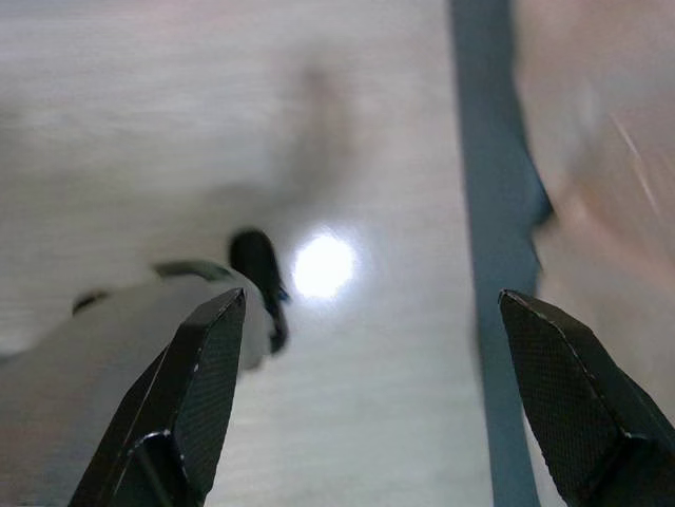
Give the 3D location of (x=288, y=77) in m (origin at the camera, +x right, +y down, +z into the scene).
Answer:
(-0.067, -0.236, 0.579)

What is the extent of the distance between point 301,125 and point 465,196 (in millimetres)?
250

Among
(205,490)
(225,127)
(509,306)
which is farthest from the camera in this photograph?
(225,127)

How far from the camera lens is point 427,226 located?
605mm

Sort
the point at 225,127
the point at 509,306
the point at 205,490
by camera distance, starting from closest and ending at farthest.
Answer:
1. the point at 205,490
2. the point at 509,306
3. the point at 225,127

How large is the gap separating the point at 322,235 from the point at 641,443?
538 millimetres

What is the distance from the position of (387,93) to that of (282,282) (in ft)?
0.99

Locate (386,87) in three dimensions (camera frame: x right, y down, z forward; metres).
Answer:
(0.069, -0.227, 0.591)

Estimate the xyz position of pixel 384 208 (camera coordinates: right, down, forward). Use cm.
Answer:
(6.6, -5.8, 59.9)

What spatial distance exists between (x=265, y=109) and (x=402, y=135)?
193 millimetres

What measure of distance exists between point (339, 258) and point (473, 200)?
0.663 ft

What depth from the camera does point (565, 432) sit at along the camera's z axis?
0.259 ft

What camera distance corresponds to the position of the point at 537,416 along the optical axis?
9.0 centimetres

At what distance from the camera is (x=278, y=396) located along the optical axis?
610 mm

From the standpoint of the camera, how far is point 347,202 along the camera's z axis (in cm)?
59.4

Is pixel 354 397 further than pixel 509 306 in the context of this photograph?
Yes

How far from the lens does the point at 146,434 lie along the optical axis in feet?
0.22

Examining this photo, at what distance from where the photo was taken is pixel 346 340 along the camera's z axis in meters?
0.61

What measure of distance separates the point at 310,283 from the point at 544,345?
0.52 m

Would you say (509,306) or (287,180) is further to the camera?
(287,180)

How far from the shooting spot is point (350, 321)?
61.0 centimetres

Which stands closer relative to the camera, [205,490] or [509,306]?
[205,490]

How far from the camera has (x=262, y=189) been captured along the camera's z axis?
0.58 meters
